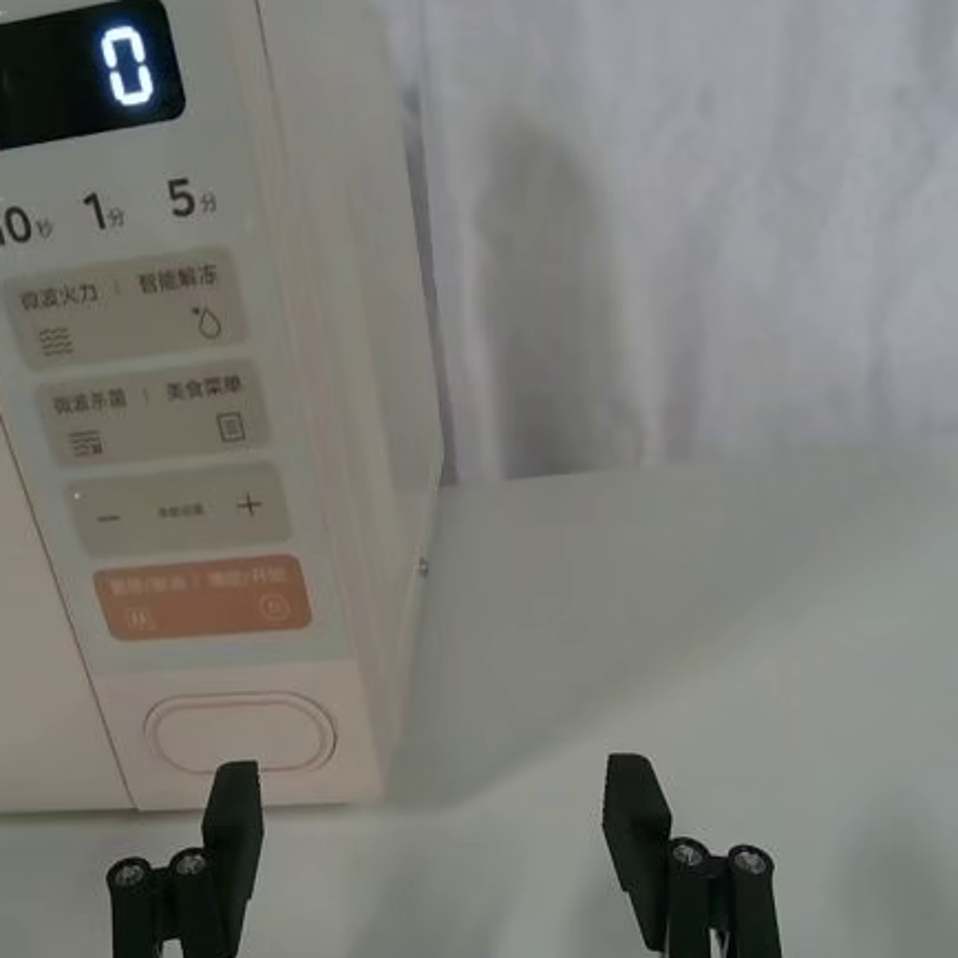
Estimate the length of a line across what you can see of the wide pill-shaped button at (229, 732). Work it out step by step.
Real span: about 5.6 cm
Edge pixels: (146, 732), (334, 732)
Apparent span = 334 - 146 = 188 px
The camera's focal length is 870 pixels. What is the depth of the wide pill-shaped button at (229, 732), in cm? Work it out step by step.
Depth = focal length * real span / apparent span = 870 * 5.6 / 188 = 25.9 cm
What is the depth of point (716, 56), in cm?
46.8
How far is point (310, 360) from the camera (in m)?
0.210
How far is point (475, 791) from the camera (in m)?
0.277
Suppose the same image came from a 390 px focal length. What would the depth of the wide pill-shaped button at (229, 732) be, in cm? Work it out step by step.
Depth = focal length * real span / apparent span = 390 * 5.6 / 188 = 11.6 cm
